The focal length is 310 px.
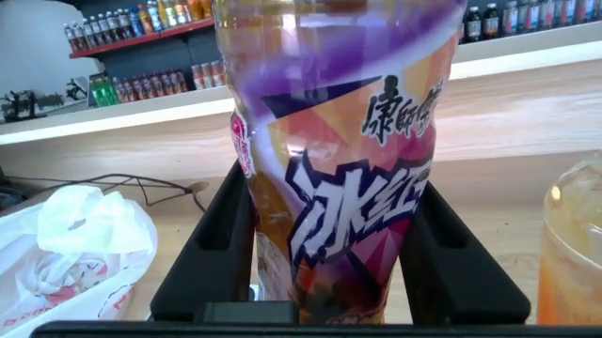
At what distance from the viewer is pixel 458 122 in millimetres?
461

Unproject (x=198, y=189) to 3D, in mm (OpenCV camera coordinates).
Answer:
(-204, 36, 609)

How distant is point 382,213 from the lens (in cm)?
8.3

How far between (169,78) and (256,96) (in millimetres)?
2288

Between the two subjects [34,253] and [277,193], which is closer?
[277,193]

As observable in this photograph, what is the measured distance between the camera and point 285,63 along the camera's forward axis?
0.206ft

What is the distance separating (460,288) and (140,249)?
1.169ft

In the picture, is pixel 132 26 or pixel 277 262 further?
pixel 132 26

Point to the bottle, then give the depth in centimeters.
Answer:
[348,188], 7.6 centimeters

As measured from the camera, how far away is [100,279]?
1.355 ft

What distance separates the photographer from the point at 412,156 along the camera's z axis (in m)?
0.077

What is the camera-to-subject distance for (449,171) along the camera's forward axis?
46.9 cm

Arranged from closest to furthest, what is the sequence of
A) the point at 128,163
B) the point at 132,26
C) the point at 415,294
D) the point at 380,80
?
the point at 380,80 → the point at 415,294 → the point at 128,163 → the point at 132,26

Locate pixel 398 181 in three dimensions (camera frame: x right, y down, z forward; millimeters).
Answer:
(25, 3, 79)

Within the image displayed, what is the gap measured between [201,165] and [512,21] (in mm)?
1694

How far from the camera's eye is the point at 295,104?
0.219 feet

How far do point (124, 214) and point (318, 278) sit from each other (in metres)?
0.347

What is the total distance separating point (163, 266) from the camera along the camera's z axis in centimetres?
41.7
